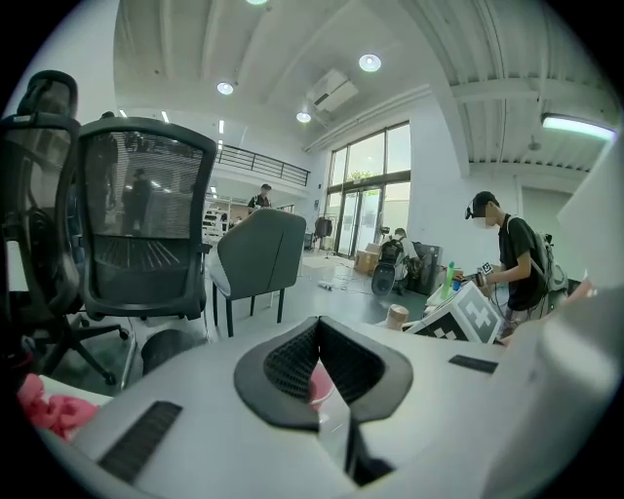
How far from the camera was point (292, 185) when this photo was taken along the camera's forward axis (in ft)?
17.351

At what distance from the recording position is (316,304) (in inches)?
57.32

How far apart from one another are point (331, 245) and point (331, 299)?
3550 millimetres

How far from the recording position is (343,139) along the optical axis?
441.0 cm

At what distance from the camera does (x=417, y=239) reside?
2.801 m

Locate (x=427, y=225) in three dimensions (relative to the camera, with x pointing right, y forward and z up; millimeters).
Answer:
(2406, 2633, 426)

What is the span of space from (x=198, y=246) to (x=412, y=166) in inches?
160.66

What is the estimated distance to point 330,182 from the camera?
5.259 meters

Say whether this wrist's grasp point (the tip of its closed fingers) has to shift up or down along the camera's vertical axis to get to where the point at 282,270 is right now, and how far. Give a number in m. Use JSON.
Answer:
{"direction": "down", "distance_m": 0.067}

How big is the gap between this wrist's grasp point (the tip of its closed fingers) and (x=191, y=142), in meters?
0.489

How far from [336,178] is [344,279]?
3987mm

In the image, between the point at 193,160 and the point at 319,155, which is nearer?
the point at 193,160

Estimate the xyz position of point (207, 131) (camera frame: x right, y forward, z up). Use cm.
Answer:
(-326.2, 323.7, 353.9)

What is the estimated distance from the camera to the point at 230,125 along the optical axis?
3490 millimetres

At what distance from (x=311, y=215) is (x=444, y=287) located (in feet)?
16.438

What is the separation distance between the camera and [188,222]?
1.281ft

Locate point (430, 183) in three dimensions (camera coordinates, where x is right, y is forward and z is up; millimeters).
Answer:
(2522, 2537, 1341)

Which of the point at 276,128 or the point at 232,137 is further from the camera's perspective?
the point at 276,128

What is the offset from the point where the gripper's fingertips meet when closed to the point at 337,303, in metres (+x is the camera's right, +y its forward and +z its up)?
(0.260, 1.424, -0.580)

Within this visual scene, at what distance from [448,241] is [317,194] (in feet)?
14.186

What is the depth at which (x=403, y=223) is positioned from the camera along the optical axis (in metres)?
3.350

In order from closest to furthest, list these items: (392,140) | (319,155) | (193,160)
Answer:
(193,160) → (392,140) → (319,155)

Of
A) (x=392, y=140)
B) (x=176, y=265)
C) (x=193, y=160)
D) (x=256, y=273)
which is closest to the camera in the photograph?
(x=193, y=160)

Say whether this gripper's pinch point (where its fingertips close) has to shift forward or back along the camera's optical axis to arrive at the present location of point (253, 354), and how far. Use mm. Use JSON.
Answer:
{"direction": "back", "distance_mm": 52}

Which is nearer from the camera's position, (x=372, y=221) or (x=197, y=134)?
(x=197, y=134)

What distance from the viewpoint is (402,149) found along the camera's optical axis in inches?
125.53

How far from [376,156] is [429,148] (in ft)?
5.303
